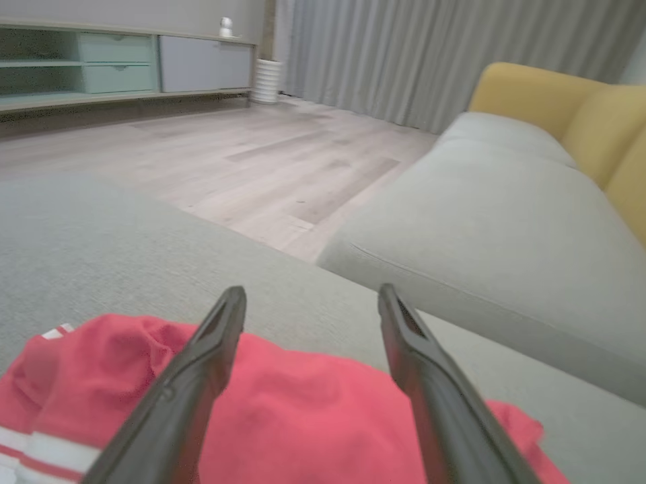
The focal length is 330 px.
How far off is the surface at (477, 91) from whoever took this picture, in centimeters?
Close to 249.5 cm.
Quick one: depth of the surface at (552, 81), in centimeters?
The surface at (552, 81) sits about 216.7 cm away.
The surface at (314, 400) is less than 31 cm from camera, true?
Yes.
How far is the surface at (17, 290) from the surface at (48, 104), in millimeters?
They're about 1848 mm apart.
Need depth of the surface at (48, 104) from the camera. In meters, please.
Somewhere near 1.560 m.
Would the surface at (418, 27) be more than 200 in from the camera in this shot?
No.
